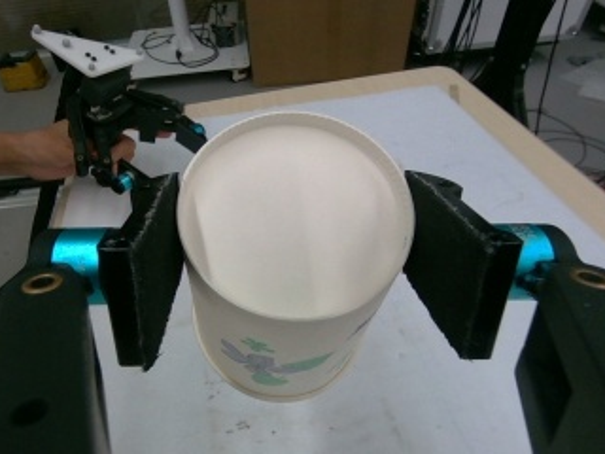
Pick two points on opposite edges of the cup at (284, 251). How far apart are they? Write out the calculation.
Real size: about 5.1 cm
Edges: (181, 195), (378, 303)
Size in pixels = sqrt((378 - 181)^2 + (303 - 195)^2) = 225 px
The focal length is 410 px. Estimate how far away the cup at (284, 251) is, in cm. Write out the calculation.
Depth = focal length * real size / size in pixels = 410 * 5.1 / 225 = 9.3 cm
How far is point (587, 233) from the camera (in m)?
0.372
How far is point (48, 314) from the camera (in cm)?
6.3
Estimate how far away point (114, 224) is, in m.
0.428
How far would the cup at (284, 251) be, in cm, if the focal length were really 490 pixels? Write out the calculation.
Depth = focal length * real size / size in pixels = 490 * 5.1 / 225 = 11.1 cm
